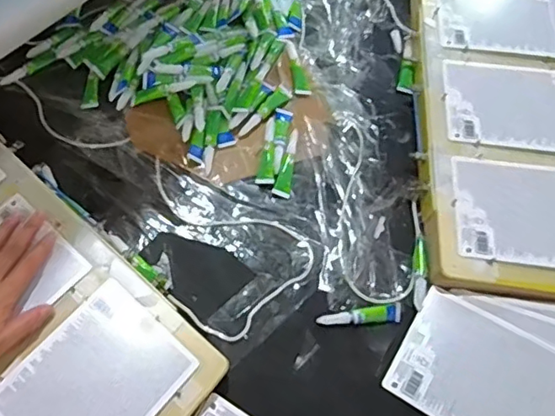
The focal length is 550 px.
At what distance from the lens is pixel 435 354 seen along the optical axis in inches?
22.16

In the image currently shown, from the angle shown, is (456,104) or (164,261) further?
(456,104)

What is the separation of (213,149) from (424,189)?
234 millimetres

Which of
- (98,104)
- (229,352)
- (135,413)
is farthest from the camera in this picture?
(98,104)

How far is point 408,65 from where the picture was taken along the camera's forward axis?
70.3cm

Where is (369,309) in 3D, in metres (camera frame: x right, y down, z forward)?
(0.088, 0.098, 0.571)

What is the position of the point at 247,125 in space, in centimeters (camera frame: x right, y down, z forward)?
(-3.6, -9.6, 63.1)

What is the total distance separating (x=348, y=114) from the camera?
673mm

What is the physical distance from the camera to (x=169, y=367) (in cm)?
48.5

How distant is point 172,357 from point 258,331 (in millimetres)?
98

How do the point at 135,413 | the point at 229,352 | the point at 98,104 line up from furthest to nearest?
the point at 98,104, the point at 229,352, the point at 135,413

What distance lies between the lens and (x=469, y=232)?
0.59 meters

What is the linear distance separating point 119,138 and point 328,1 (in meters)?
0.35

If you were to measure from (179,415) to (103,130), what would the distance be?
0.32 m

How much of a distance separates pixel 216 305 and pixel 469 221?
0.880ft

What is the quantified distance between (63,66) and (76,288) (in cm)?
29.3

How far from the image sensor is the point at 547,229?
59.9 centimetres

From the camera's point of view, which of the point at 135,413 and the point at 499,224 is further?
the point at 499,224

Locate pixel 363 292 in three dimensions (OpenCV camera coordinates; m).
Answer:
(0.084, 0.083, 0.580)

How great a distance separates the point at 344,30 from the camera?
73.2 centimetres

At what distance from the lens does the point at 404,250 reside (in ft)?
2.00

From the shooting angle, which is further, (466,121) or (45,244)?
(466,121)

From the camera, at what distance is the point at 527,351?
1.837ft
